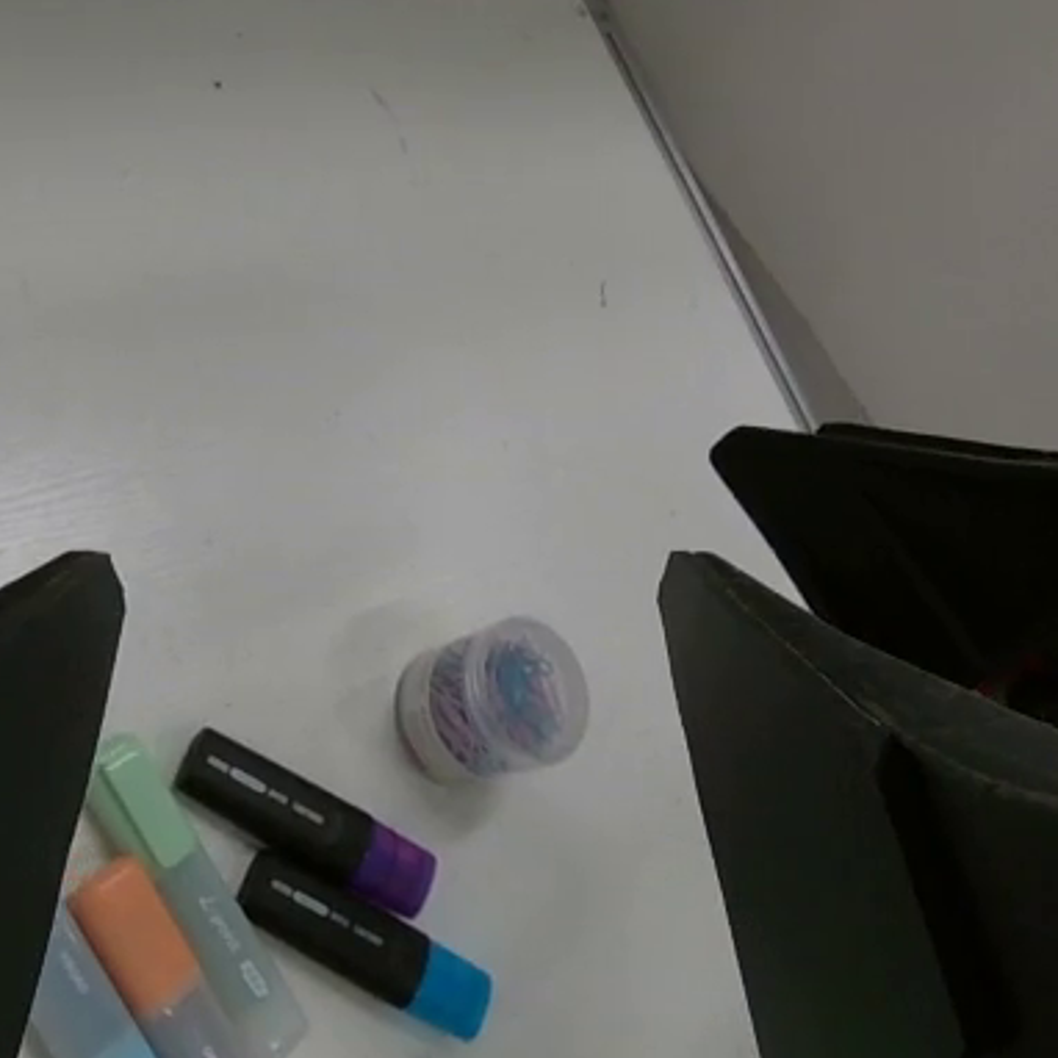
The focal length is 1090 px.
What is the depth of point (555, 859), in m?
0.461
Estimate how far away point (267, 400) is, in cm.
46.3
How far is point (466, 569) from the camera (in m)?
0.496
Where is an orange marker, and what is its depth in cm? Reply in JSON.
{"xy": [123, 915], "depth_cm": 33.1}
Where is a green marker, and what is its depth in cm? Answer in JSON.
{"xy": [139, 818], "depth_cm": 34.7}
